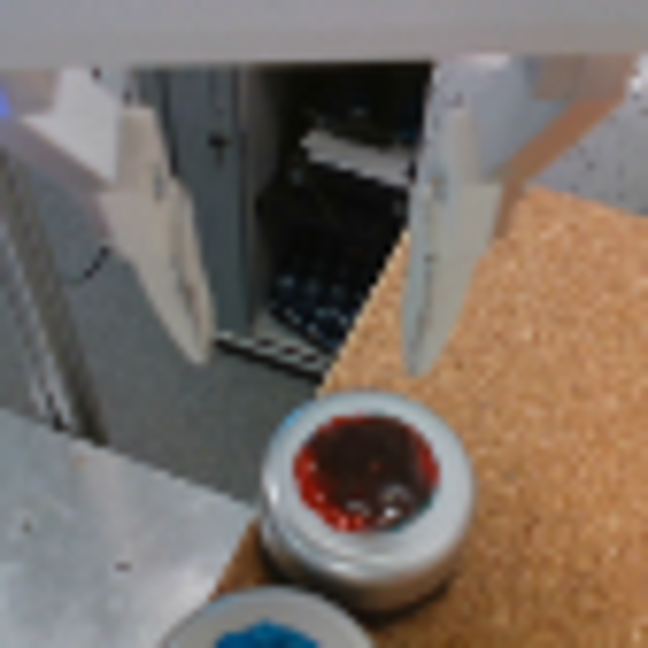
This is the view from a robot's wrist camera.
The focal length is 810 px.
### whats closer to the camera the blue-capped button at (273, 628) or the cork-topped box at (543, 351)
The blue-capped button

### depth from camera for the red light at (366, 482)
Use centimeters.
24 centimeters

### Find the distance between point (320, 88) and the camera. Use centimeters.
160 centimeters

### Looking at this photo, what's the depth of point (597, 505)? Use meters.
0.29 meters

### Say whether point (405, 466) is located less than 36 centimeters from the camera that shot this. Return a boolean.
True

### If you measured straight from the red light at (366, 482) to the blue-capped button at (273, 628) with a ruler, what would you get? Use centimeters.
5 centimeters

